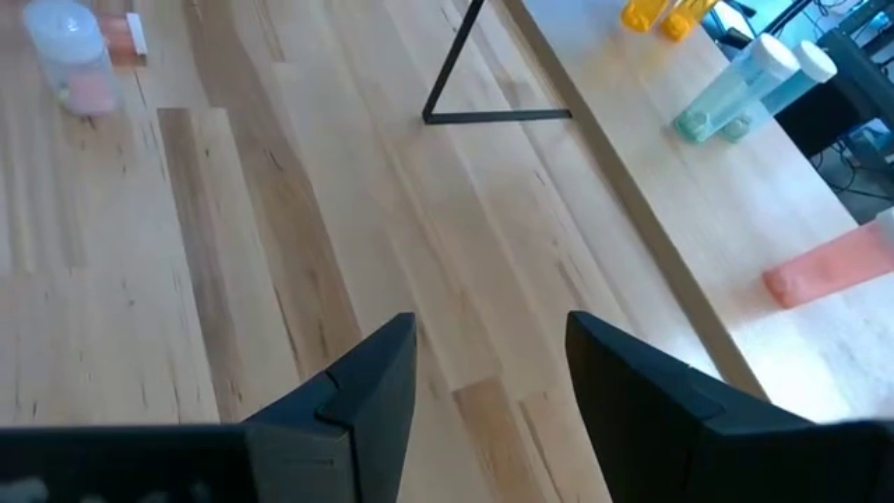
1. Suppose this picture is shown in an ordinary, unmirrored preview. Does the white cap at pixel (60,21) appear on the left or right side of the orange bottle at pixel (685,23)?
[a] left [b] right
[a] left
2. Is the white cap at pixel (60,21) neither left of the centre nor in the exact middle of the photo?
[a] yes [b] no
[b] no
